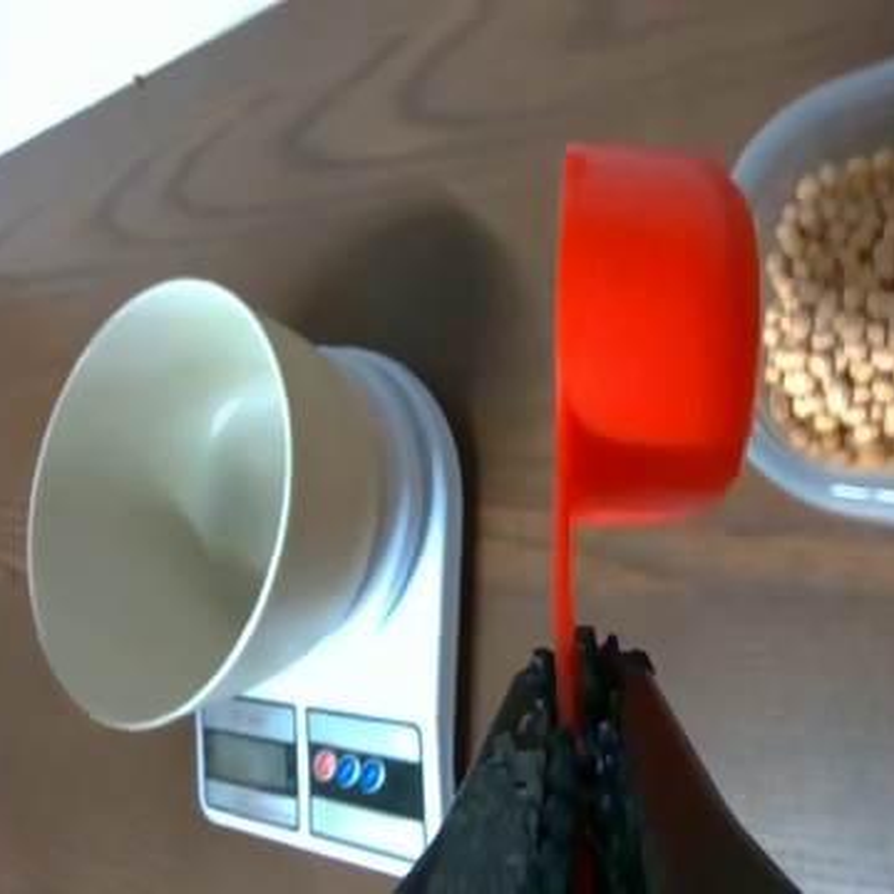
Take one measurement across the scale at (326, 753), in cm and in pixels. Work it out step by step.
Actual span: about 20.0 cm
Opposite edges: (295, 844), (439, 413)
Span in the image = sqrt((439 - 295)^2 + (844 - 413)^2) = 454 px
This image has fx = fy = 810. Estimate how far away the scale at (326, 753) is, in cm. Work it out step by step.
Depth = focal length * actual span / span in the image = 810 * 20.0 / 454 = 35.7 cm
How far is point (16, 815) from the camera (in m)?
0.500
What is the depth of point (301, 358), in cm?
29.0
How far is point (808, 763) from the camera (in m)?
0.260
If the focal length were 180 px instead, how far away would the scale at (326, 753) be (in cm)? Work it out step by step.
Depth = focal length * actual span / span in the image = 180 * 20.0 / 454 = 7.9 cm
